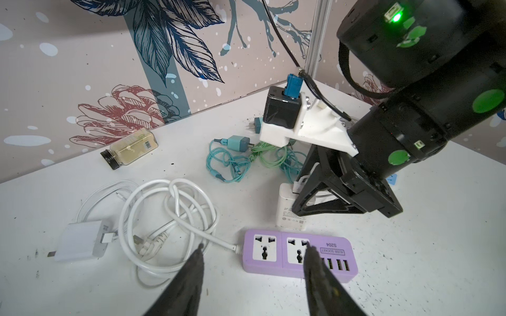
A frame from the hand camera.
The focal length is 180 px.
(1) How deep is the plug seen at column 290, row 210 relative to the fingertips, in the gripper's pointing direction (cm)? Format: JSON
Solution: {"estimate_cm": 12.2}
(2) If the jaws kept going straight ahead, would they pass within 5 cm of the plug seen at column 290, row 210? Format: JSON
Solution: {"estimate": false}
